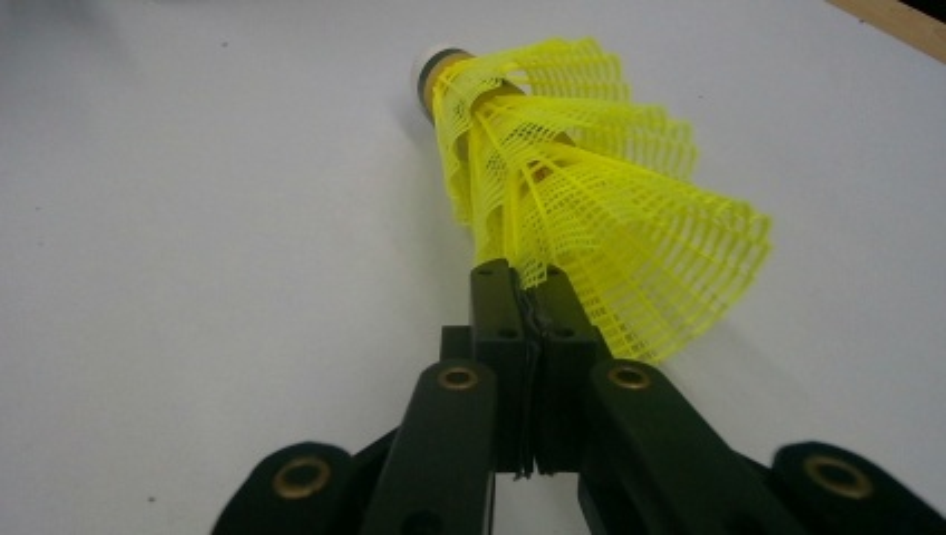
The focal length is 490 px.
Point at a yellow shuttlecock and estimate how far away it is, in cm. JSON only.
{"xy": [570, 161], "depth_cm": 9.9}
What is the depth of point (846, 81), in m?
0.225
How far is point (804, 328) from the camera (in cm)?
14.8
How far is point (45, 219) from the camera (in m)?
0.155
